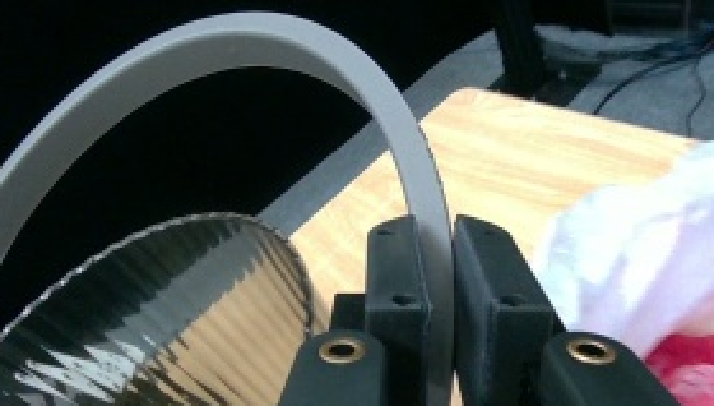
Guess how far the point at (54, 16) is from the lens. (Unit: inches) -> Around 41.8 inches
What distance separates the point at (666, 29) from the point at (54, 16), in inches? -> Around 59.1 inches
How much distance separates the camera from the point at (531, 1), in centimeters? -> Around 159.9 centimeters
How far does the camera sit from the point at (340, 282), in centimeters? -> Around 58.5 centimeters
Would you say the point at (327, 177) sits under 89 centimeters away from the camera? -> No
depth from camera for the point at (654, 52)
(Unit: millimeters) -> Around 1554 millimeters
